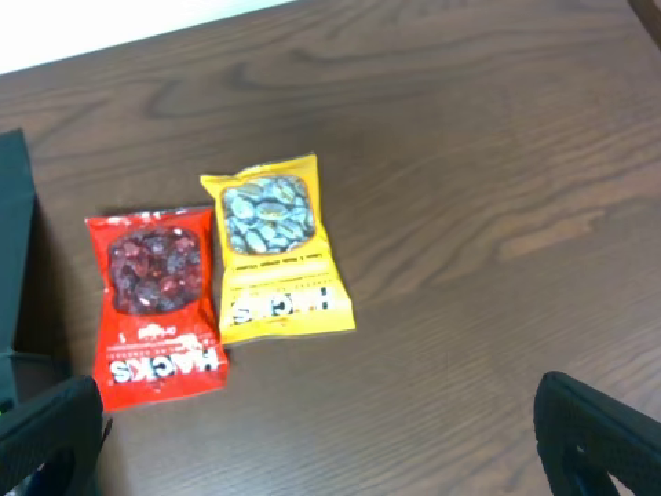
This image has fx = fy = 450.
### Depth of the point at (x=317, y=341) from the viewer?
396mm

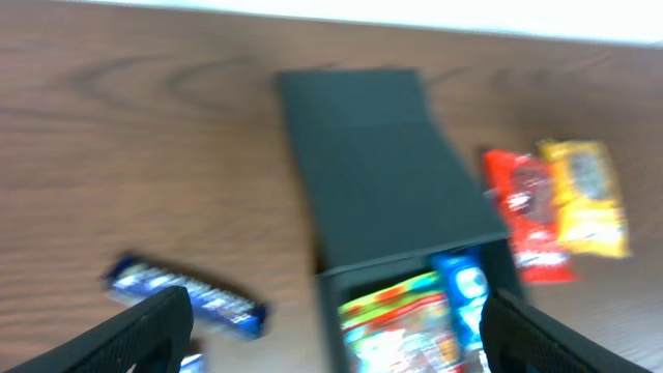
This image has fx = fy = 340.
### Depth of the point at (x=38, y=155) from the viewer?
313mm

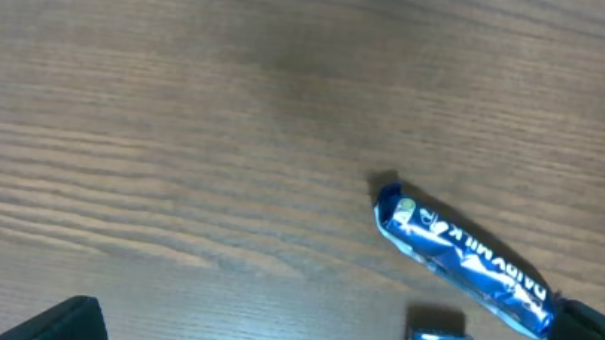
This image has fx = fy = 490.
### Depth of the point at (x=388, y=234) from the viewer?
312mm

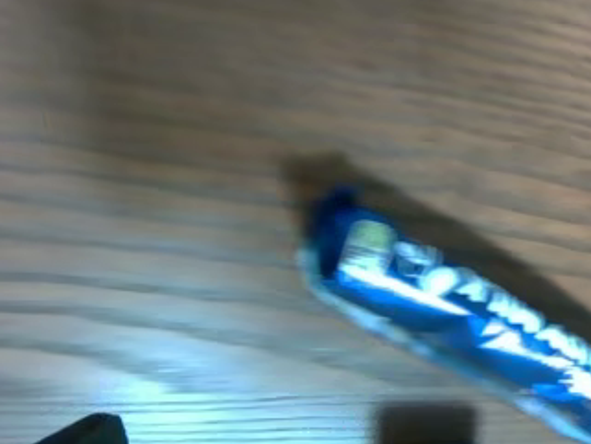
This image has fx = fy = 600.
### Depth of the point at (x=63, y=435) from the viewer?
88mm

